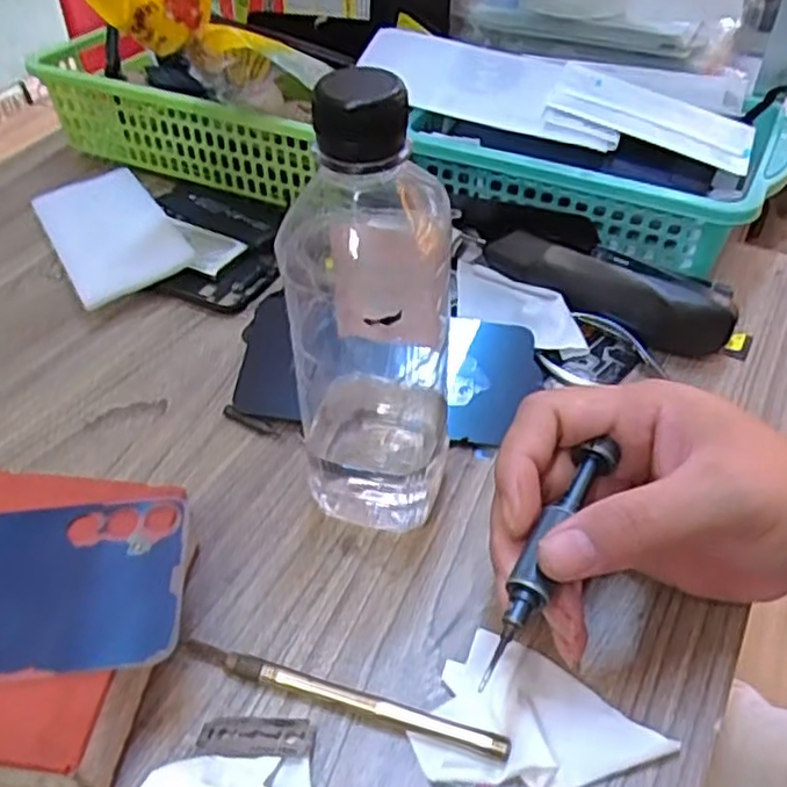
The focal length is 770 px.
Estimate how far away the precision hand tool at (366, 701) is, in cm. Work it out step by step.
Opposite edges: (181, 646), (510, 751)
True size across the line of sight ≈ 13.1 cm
Size in the image = √((510 − 181)² + (751 − 646)²) = 345 px
Distance from the camera = focal length × true size / size in the image = 770 × 13.1 / 345 = 29.2 cm
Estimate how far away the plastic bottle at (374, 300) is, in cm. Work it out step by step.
Opposite edges: (362, 66), (362, 525)
True size across the line of sight ≈ 18.3 cm
Size in the image = 525 − 66 = 459 px
Distance from the camera = focal length × true size / size in the image = 770 × 18.3 / 459 = 30.7 cm
